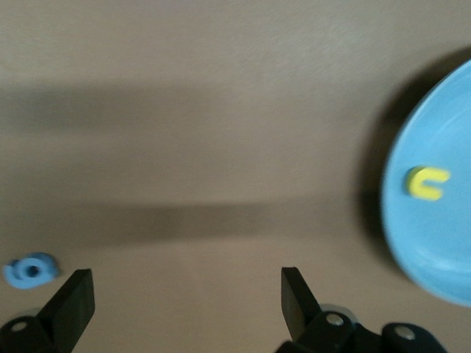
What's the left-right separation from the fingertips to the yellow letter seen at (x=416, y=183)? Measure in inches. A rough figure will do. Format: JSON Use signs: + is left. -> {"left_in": -6}
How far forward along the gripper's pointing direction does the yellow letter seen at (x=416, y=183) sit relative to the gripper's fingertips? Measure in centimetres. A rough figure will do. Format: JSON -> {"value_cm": 7}
